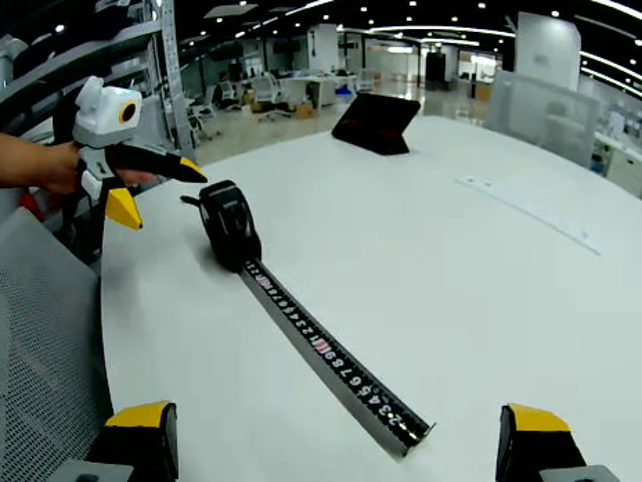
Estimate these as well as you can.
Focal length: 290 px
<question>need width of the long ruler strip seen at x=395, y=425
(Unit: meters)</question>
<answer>0.028 metres</answer>
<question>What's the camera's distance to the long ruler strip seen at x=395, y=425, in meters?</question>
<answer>0.163 metres</answer>
